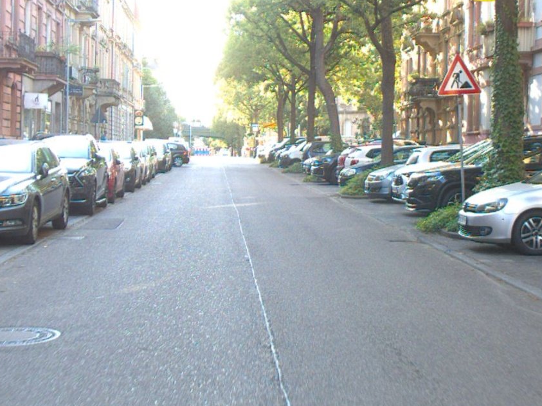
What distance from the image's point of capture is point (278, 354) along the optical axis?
24.1 ft

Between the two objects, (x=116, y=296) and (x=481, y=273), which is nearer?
(x=116, y=296)

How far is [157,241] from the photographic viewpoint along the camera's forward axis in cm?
1585

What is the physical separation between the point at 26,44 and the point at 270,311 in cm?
3093

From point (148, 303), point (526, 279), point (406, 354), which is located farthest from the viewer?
point (526, 279)

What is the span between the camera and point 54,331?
8375 mm

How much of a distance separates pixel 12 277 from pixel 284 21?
140 feet

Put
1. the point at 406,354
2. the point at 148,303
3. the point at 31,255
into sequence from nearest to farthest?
the point at 406,354 → the point at 148,303 → the point at 31,255

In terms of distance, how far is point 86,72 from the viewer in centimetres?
5989

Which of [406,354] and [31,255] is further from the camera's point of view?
[31,255]

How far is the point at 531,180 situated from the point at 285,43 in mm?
48700

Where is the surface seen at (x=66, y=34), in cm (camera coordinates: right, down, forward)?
(-1099, -864, 5542)

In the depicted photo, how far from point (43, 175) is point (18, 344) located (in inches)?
335

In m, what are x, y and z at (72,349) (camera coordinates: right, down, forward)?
(-1.44, 1.01, 7.60)

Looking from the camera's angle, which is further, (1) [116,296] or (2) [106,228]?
(2) [106,228]

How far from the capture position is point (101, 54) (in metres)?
69.5

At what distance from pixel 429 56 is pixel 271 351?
2064 inches

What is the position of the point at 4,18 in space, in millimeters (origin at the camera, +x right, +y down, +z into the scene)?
(-10050, -6623, 38951)

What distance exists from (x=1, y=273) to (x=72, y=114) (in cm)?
4740

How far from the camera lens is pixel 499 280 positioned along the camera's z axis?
476 inches

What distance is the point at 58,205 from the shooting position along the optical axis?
16.9 meters

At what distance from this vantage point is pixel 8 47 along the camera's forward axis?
39349mm

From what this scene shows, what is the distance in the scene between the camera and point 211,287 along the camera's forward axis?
35.3ft
